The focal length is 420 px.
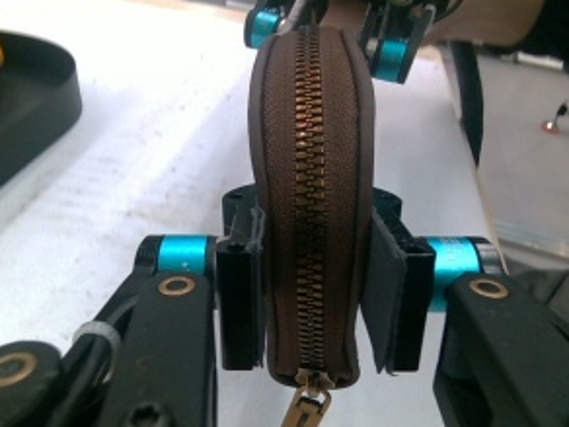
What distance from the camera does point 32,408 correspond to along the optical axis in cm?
5.0

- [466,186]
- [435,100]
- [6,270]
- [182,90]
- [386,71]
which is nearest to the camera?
[386,71]

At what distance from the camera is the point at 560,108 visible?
205.7cm

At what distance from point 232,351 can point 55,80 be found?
1.043 ft

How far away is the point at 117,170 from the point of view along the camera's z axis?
0.259m

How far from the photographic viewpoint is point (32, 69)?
0.327 meters

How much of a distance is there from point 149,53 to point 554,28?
33.6cm

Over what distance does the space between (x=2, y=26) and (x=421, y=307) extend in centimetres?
48.9

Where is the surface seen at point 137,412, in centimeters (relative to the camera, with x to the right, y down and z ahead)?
(-1.7, 2.2, 4.7)

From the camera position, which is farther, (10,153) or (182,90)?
(182,90)

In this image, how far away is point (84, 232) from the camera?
0.708 feet

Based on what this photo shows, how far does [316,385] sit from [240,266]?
0.128ft

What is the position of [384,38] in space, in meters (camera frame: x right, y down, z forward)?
(0.039, -0.069, 0.168)

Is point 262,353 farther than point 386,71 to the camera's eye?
No

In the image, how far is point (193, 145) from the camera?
291 millimetres

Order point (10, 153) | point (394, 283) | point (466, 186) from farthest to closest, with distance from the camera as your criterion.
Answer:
point (466, 186), point (10, 153), point (394, 283)

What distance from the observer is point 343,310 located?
0.094 metres

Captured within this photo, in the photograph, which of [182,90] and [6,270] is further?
[182,90]

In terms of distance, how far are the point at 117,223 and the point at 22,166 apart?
0.077 metres

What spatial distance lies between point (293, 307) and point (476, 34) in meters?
0.295

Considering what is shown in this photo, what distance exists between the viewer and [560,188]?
1.603m

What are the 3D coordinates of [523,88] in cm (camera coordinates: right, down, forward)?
(129.0, -67.5, 232.0)

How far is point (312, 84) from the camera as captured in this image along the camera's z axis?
88 mm
